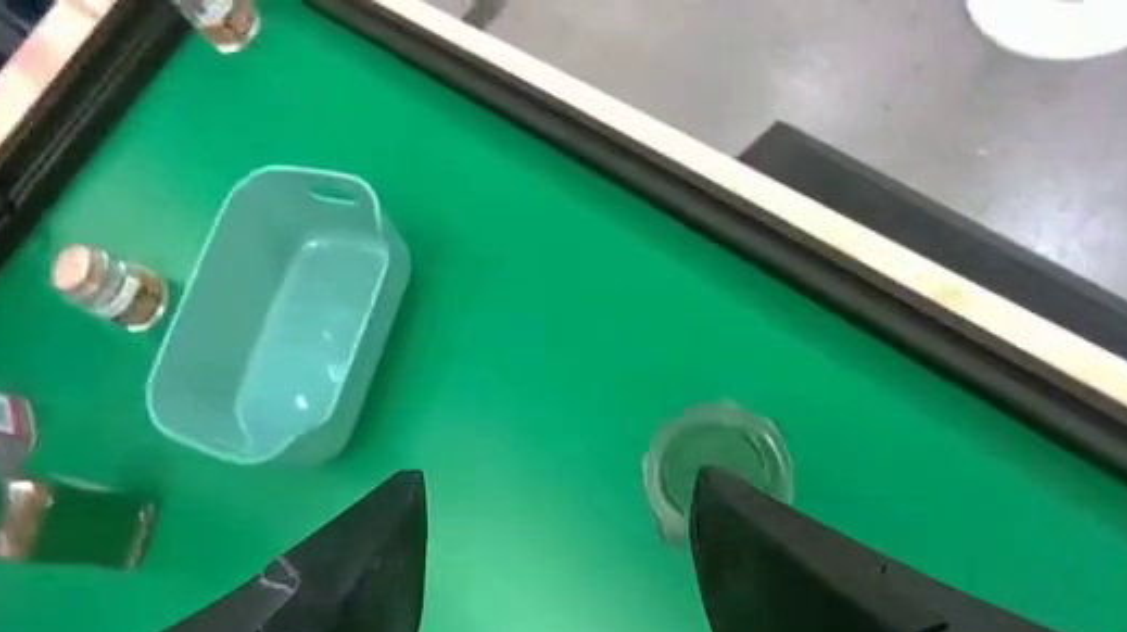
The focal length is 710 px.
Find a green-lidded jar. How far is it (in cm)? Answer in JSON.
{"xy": [55, 522], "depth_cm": 36.5}
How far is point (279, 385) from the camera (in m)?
0.414
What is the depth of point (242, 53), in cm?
52.1
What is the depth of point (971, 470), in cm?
28.4
